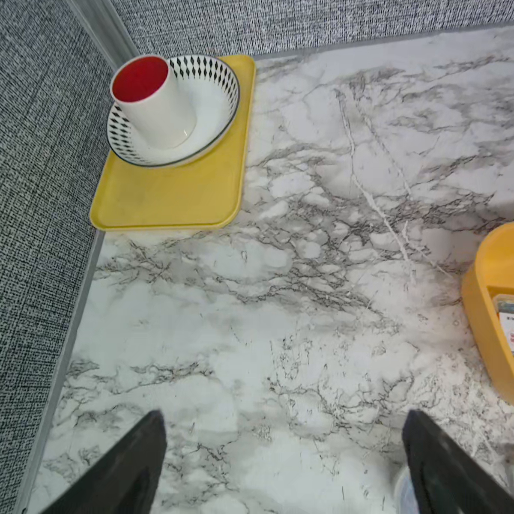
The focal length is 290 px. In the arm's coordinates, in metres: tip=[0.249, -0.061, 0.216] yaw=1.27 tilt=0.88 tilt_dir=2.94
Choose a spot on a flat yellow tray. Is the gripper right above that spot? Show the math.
Flat yellow tray: at (171, 196)
Going straight down, the gripper lands at: (305, 403)
Offset right in the picture: about -0.177 m
Offset up in the picture: about 0.244 m
Picture right, in the arm's axes = (cos(yaw), sin(yaw)) = (cos(1.27), sin(1.27)) = (0.296, 0.955)
Picture up, in the arm's axes = (-sin(yaw), cos(yaw)) = (-0.955, 0.296)
Move = offset right * picture right + offset up * picture up = -0.177 * (0.296, 0.955) + 0.244 * (-0.955, 0.296) = (-0.285, -0.097) m
New position = tip + move = (0.249, -0.061) + (-0.285, -0.097) = (-0.036, -0.158) m
Distance to move = sqrt((-0.285)^2 + (-0.097)^2) = 0.301 m
Lined up (within 0.02 m)? 0.301 >= 0.02, so no
